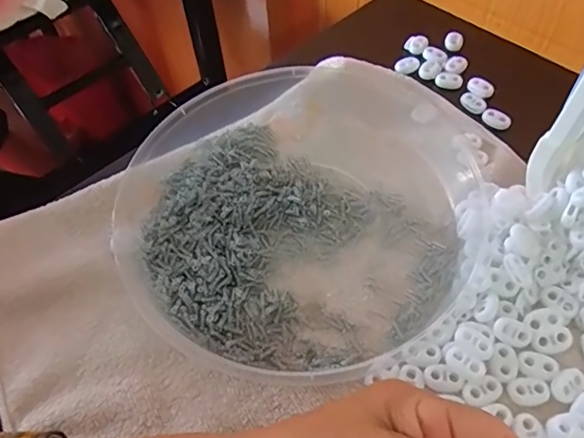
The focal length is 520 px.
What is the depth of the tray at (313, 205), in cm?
35.3
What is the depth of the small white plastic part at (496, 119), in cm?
41.3
